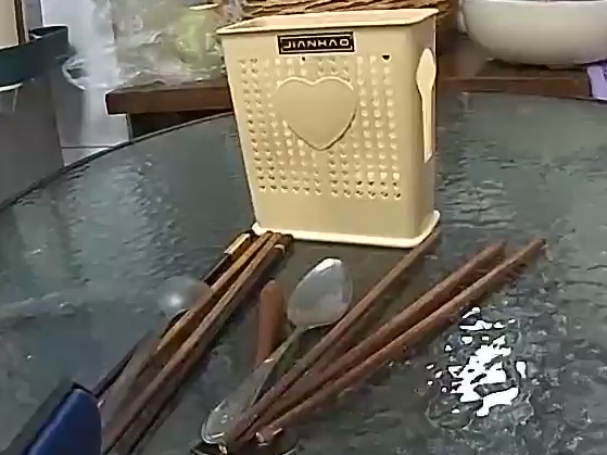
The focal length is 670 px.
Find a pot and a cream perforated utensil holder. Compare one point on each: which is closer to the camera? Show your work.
Pot: pixel (543, 21), depth: about 92.4 cm
Cream perforated utensil holder: pixel (332, 95), depth: about 43.4 cm
Comparison: 43.4 < 92.4
Closer: cream perforated utensil holder
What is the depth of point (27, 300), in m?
0.425
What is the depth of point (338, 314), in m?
0.376
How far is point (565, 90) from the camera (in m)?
0.933
